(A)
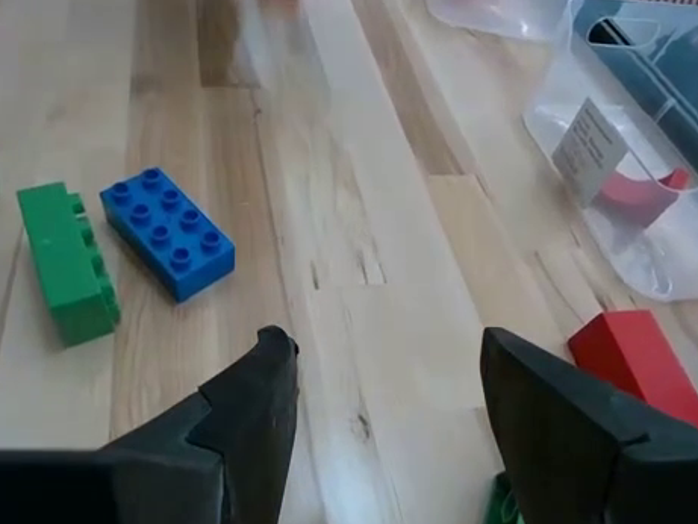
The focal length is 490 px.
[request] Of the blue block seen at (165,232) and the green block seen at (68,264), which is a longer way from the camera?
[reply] The blue block
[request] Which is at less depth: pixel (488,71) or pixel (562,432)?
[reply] Pixel (562,432)
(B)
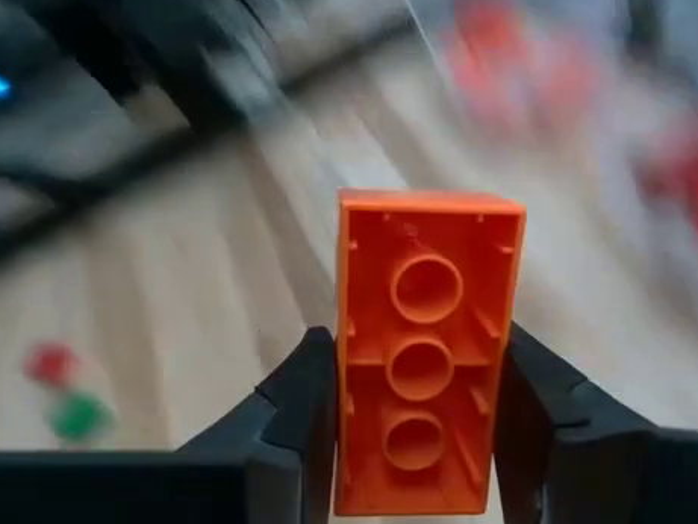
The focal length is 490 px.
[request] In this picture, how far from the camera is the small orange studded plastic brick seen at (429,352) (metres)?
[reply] 0.092 m
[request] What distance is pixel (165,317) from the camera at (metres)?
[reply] 0.441 m
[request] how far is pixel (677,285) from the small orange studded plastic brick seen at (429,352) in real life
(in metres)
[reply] 0.292 m
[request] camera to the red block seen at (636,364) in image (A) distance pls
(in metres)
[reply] 0.221 m
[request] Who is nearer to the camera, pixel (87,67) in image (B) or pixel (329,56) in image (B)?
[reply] Pixel (329,56) in image (B)
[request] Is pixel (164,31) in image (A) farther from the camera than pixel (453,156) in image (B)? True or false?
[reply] False
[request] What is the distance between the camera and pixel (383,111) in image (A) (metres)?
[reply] 0.345 m
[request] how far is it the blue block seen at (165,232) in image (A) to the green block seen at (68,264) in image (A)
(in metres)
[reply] 0.044 m
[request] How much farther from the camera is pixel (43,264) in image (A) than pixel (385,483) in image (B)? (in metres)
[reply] 0.096 m
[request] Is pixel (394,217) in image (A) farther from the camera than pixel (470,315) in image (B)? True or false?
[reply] True
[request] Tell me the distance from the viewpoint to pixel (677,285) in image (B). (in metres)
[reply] 0.312 m
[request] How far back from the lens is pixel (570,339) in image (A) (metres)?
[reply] 0.254 m
